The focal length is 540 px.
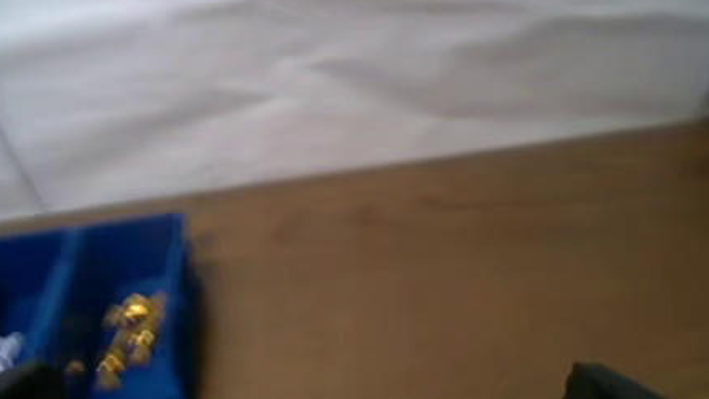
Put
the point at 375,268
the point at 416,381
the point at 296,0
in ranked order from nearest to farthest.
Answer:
the point at 416,381, the point at 296,0, the point at 375,268

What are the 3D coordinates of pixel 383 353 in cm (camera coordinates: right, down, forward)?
(2.3, 13.0, 45.5)

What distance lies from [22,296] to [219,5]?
0.333 m

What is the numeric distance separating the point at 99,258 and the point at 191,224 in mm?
123

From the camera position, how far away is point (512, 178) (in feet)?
2.061

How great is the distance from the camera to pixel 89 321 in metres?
0.440

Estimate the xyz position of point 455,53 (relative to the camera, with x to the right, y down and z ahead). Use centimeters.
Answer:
(10.3, -15.0, 55.9)

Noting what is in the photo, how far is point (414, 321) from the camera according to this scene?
480mm

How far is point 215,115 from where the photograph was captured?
0.544 metres

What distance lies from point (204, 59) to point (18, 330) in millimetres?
301

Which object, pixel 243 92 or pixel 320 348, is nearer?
pixel 320 348

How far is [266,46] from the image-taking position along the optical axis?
19.88 inches

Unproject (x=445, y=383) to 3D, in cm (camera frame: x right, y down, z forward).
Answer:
(7.2, 14.6, 43.3)

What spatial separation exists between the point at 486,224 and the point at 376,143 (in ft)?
0.491

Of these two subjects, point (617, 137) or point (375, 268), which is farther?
point (617, 137)

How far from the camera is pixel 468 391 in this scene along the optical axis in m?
0.427

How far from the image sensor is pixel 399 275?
0.520 metres

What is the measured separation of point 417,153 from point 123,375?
0.388 metres

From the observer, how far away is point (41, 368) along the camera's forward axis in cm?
8.8

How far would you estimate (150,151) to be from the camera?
1.824ft

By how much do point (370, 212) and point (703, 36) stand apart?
16.25 inches

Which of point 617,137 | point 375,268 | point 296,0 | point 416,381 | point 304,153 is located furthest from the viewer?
point 617,137

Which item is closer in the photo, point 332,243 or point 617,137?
point 332,243
